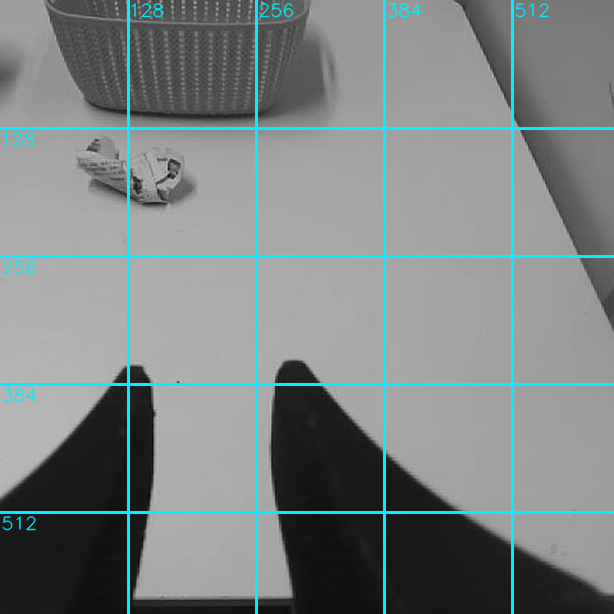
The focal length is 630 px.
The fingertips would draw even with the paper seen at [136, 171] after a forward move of three hundred thirty-five millimetres.
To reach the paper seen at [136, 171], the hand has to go left.
